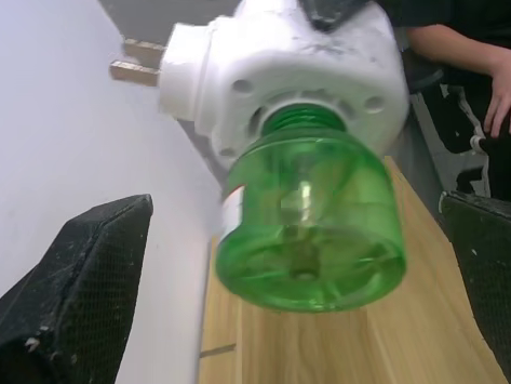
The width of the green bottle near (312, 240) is 39 mm.
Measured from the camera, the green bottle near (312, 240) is 88 mm away.
